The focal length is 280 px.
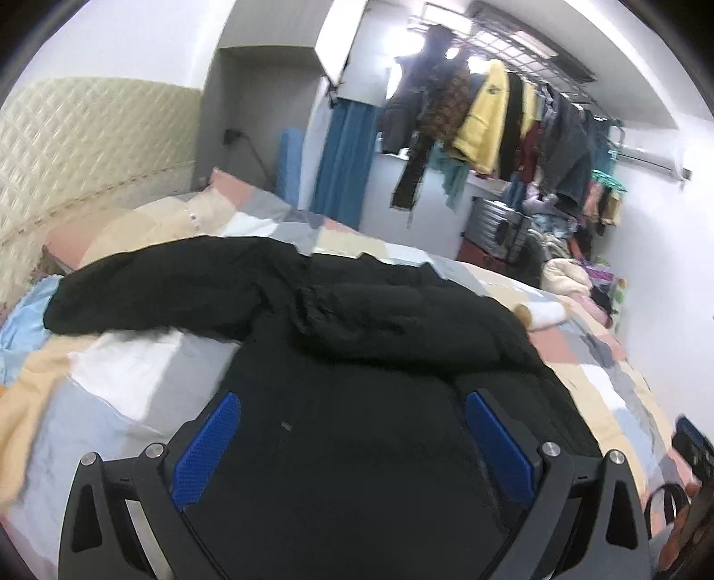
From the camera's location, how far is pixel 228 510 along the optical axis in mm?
157

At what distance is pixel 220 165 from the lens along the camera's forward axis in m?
1.209

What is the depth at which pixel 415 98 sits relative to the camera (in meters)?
1.214

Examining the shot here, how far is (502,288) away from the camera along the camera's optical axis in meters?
0.893

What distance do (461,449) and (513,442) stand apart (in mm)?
223

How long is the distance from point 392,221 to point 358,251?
1676mm

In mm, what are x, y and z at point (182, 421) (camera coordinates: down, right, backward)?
(121, -188, -243)

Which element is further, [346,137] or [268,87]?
[346,137]

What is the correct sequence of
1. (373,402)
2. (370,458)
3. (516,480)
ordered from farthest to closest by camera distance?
(373,402) → (370,458) → (516,480)

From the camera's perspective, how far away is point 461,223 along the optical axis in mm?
2330

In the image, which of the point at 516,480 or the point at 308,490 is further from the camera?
the point at 308,490

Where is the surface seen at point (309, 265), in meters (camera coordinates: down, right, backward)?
(-0.088, -0.082, -0.513)

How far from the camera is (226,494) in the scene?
170 mm

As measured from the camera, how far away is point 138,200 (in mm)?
644

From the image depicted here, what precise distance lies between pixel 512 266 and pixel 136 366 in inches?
90.16

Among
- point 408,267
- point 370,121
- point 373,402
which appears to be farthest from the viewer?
point 370,121

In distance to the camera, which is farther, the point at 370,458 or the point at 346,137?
the point at 346,137

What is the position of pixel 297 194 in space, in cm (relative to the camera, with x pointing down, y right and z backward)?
(-59.4, -28.1, -128.9)

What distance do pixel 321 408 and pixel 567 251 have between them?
2302 millimetres

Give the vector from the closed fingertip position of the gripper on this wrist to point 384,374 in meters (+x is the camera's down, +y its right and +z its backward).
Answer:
(0.045, 0.040, -0.212)

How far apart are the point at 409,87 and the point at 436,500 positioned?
68.87 inches

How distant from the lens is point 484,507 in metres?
0.192

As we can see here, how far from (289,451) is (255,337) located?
0.178 meters

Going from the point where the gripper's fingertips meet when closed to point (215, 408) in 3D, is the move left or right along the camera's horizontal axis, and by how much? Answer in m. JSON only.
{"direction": "left", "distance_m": 0.052}

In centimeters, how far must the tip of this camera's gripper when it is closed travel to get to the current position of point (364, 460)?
14.6

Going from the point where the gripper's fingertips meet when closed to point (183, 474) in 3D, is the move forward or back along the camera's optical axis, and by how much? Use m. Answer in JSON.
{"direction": "back", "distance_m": 0.071}

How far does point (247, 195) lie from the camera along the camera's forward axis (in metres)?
0.859
